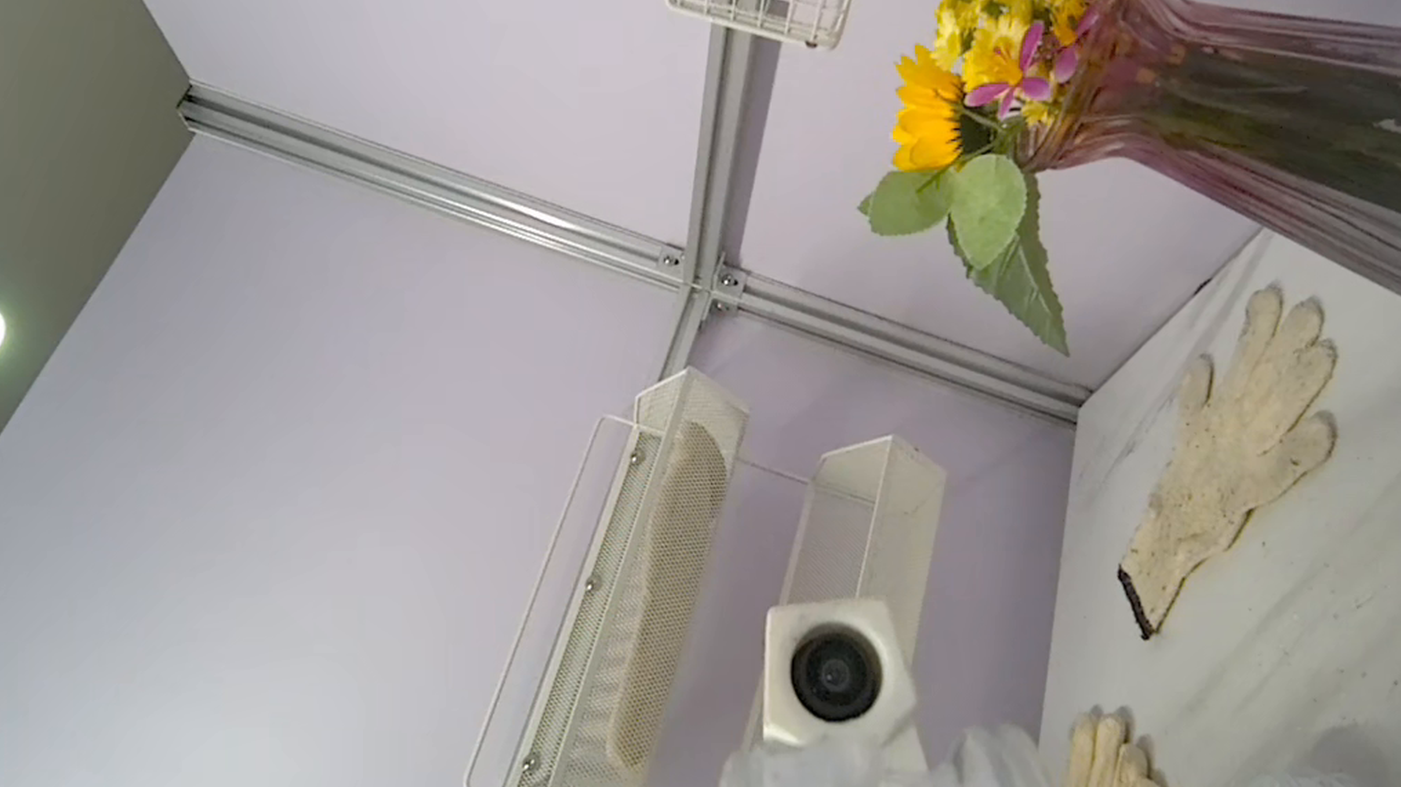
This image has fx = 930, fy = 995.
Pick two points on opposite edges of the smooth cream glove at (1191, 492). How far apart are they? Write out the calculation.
Real span: about 21.1 cm
Edges: (1119, 579), (1322, 338)
Span in the image = sqrt((1322 - 1119)^2 + (579 - 338)^2) = 315 px
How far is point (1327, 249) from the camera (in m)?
0.40
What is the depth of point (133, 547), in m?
0.79
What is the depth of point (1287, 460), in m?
0.52
